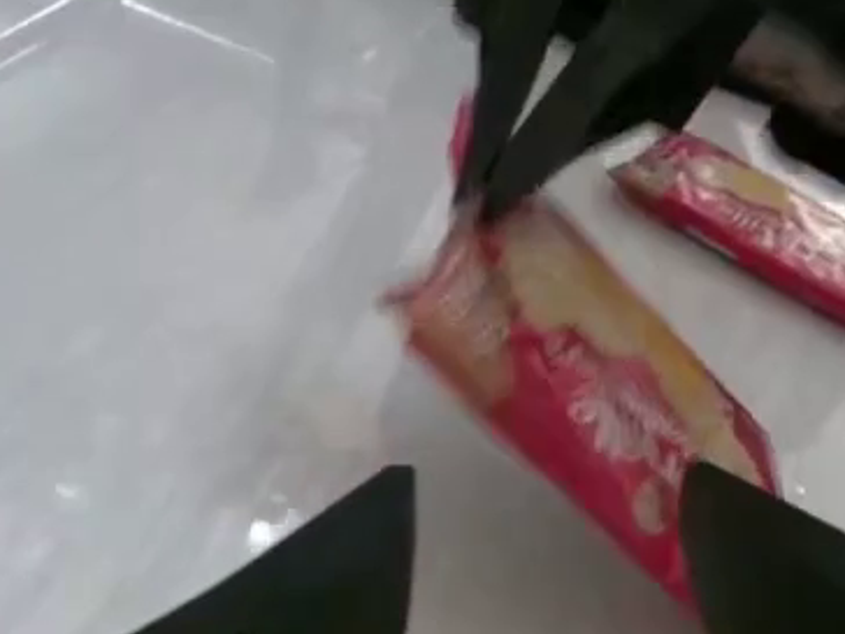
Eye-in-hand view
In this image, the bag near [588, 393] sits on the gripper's right.
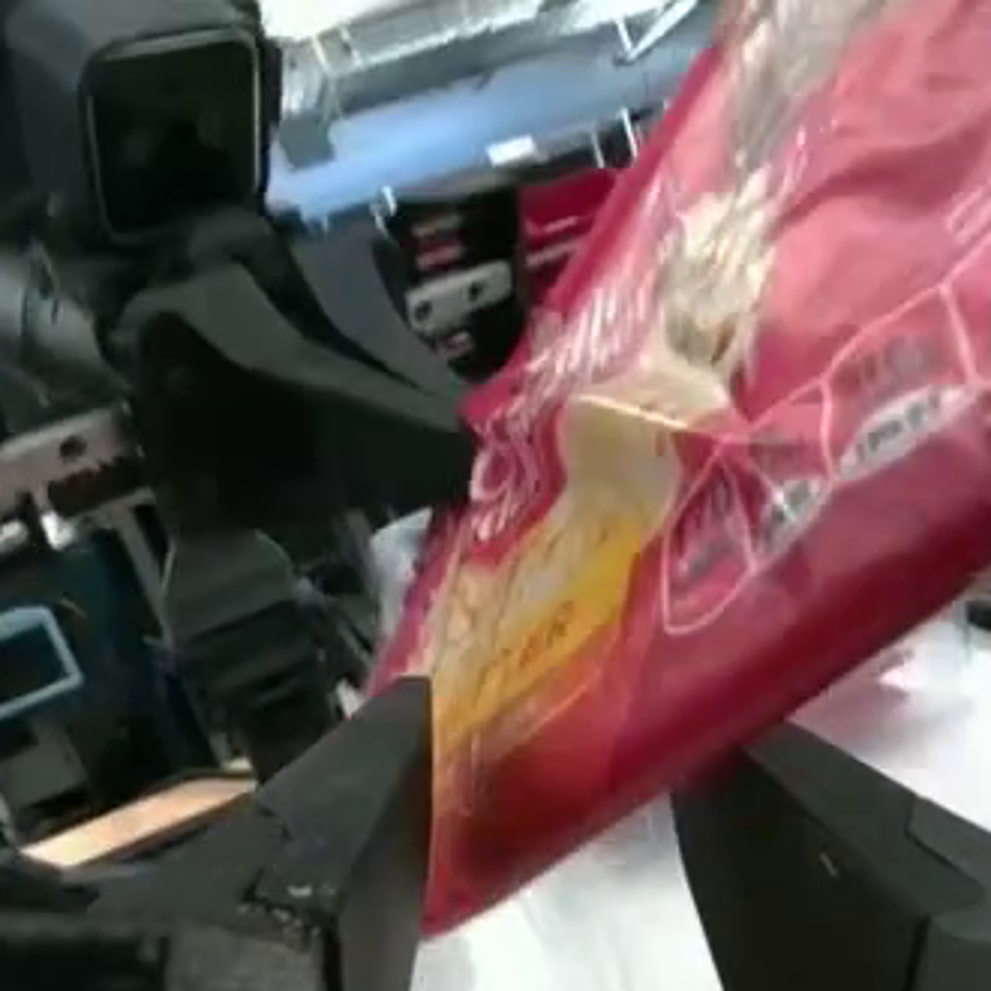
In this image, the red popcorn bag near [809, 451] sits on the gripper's right.
